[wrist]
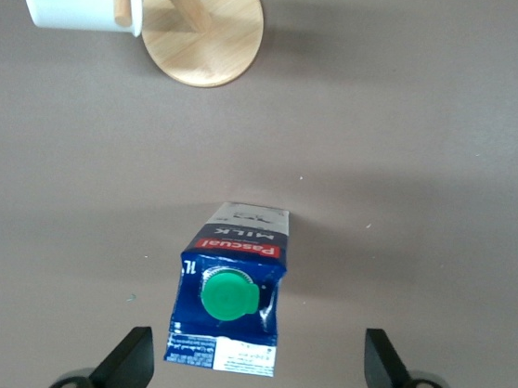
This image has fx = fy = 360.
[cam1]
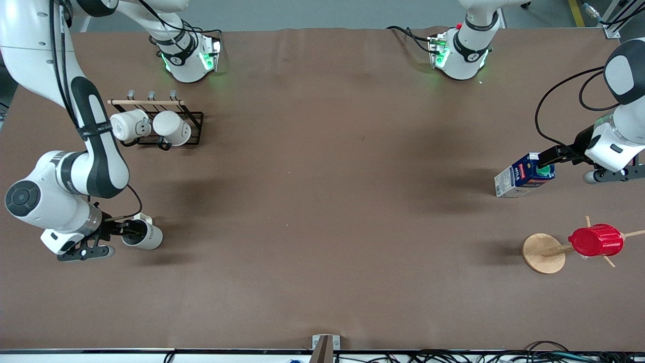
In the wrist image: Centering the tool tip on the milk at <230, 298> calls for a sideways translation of 2.1 centimetres to the left.
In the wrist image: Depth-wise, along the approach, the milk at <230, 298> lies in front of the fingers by 6.0 centimetres.
